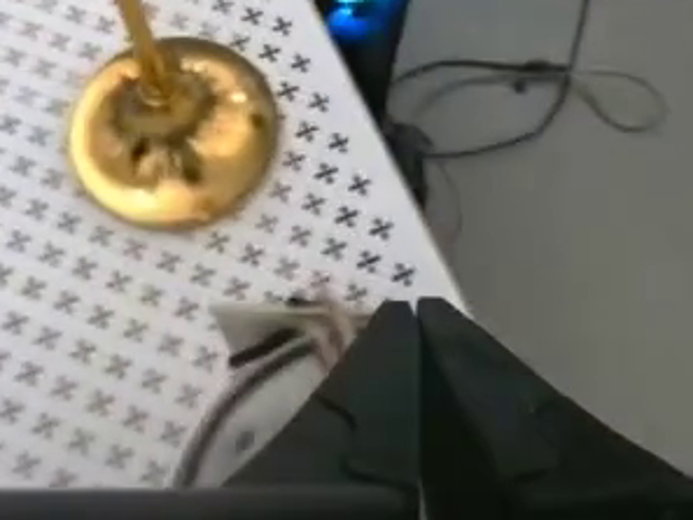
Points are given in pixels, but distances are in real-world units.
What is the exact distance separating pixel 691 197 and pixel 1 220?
51.32 inches

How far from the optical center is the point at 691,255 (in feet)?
4.24

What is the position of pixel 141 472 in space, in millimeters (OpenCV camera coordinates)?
(-57, 59, 215)

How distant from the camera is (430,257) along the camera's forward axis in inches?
9.26

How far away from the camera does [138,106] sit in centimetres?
22.3

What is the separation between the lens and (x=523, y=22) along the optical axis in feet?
4.63

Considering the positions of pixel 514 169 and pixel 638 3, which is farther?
pixel 638 3

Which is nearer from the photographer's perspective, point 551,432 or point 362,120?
point 551,432

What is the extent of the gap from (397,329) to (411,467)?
0.103 ft

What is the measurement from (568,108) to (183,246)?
4.086 ft

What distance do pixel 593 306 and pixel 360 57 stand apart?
0.56 m

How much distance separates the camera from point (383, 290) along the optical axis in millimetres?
233

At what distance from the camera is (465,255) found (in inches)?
50.20

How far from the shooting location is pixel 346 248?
0.24 meters

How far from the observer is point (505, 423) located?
0.07 metres

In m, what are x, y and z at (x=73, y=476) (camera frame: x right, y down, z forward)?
(-0.076, 0.060, 0.214)

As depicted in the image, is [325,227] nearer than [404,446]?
No

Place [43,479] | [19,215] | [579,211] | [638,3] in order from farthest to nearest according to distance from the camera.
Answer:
[638,3], [579,211], [19,215], [43,479]

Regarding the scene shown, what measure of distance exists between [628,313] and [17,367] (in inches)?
46.43

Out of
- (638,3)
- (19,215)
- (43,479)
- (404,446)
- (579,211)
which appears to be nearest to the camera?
(404,446)

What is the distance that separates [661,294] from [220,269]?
46.48 inches

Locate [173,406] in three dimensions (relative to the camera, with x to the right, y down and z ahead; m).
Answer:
(-0.050, 0.042, 0.221)

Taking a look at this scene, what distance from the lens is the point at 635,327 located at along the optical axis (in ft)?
4.11
